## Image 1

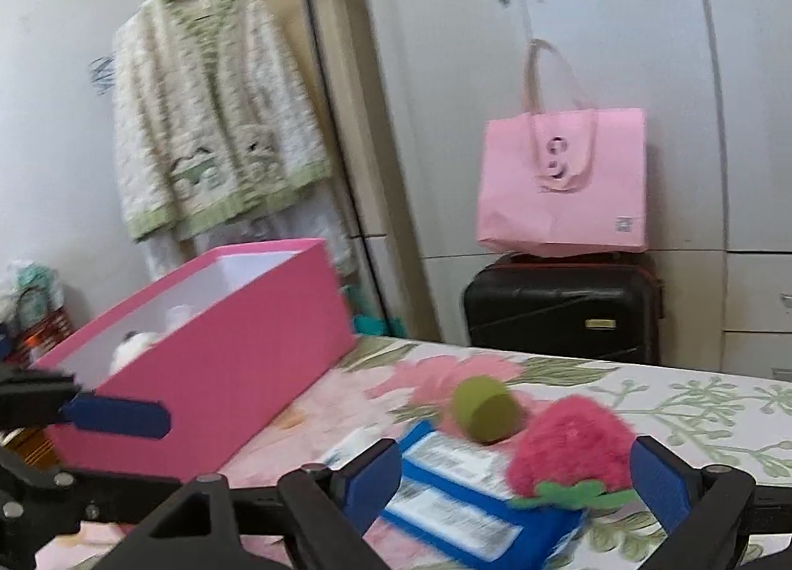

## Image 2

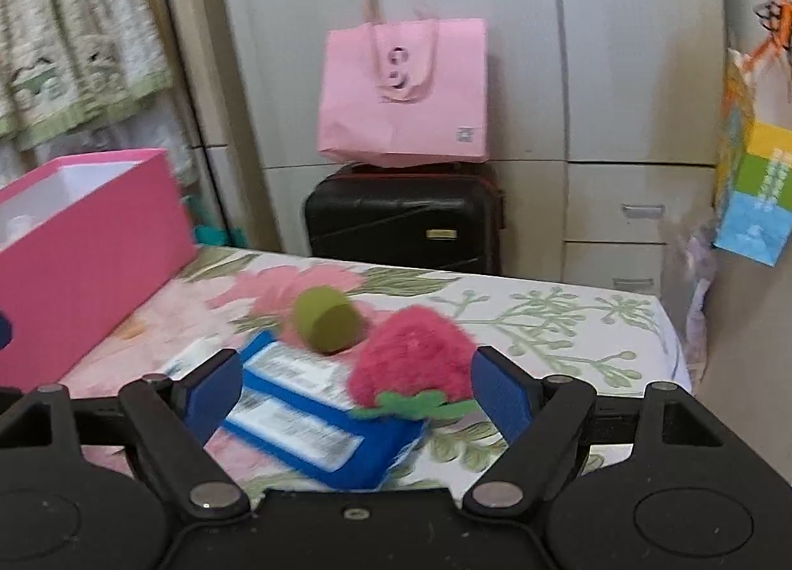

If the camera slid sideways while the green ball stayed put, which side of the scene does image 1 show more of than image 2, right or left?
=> left
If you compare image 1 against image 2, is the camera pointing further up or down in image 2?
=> down
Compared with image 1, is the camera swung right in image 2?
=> yes
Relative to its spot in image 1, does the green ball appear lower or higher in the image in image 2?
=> higher
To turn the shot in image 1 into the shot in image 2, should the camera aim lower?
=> yes
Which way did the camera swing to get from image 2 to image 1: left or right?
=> left
